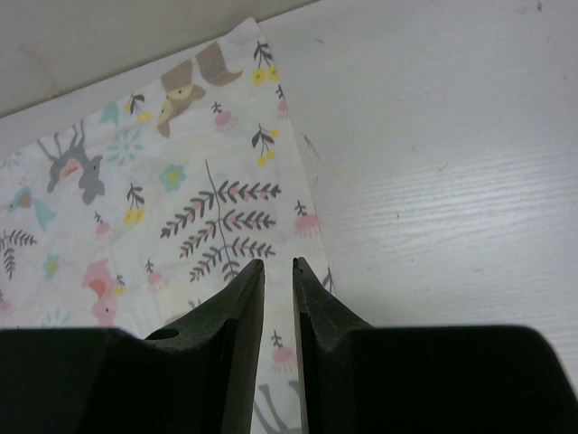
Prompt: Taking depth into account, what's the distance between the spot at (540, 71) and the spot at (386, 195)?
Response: Around 12.5 centimeters.

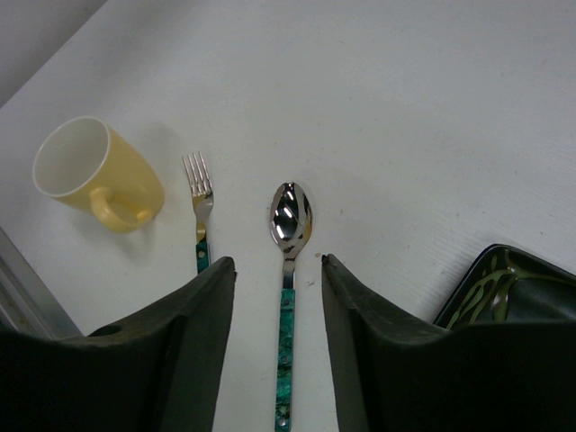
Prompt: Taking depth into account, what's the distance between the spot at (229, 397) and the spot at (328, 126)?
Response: Around 27.2 centimeters.

